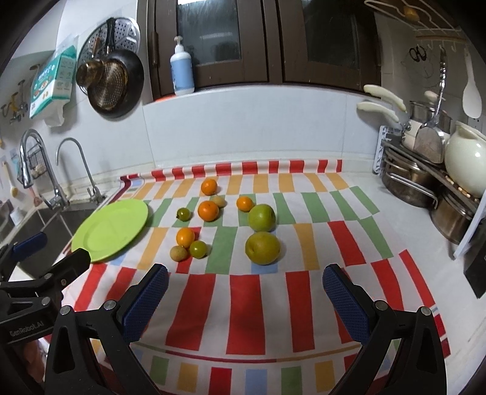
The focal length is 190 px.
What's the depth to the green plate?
35.7 cm.
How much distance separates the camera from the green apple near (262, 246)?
25.0 cm.
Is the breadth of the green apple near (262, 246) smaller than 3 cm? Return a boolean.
False
